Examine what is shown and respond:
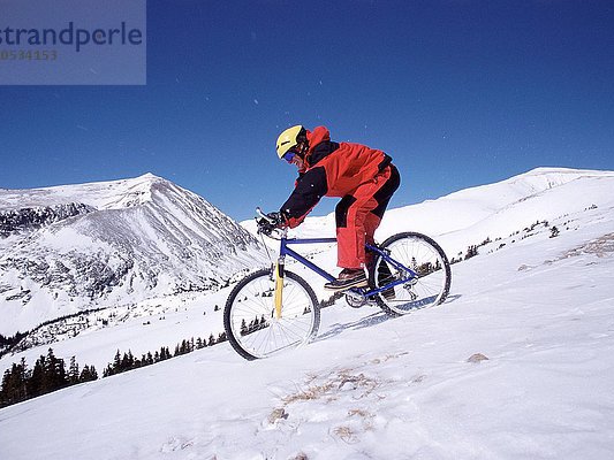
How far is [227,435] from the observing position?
2.56 metres

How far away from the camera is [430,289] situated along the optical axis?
20.1ft

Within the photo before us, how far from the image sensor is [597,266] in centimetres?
563

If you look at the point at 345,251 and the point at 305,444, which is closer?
the point at 305,444

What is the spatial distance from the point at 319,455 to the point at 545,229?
19054mm

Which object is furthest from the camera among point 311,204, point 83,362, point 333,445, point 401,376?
point 83,362

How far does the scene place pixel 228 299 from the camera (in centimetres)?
494

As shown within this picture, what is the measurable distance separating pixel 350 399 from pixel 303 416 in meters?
0.36

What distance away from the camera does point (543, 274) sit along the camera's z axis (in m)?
6.06

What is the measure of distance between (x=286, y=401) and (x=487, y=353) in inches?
65.7

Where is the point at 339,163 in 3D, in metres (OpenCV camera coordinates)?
(0.46, -0.93, 5.12)

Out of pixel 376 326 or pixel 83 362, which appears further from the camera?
pixel 83 362

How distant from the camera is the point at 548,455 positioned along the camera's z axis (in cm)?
149

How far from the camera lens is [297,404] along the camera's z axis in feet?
9.19

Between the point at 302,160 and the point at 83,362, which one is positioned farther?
the point at 83,362

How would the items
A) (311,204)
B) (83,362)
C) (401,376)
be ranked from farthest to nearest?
(83,362) > (311,204) > (401,376)

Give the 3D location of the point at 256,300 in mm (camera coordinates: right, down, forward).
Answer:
(-721, 1010, 5236)

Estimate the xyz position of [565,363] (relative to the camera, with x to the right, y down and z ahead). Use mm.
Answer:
(1617, 840, 2239)

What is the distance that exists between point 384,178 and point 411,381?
3.47 m

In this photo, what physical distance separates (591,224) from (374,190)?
470 inches

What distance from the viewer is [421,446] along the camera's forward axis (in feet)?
5.98

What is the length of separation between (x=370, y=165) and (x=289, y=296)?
229cm

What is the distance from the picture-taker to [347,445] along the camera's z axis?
2.04m
